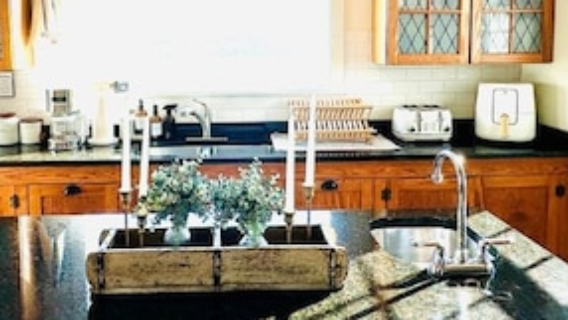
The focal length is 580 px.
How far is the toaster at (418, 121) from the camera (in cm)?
321.3
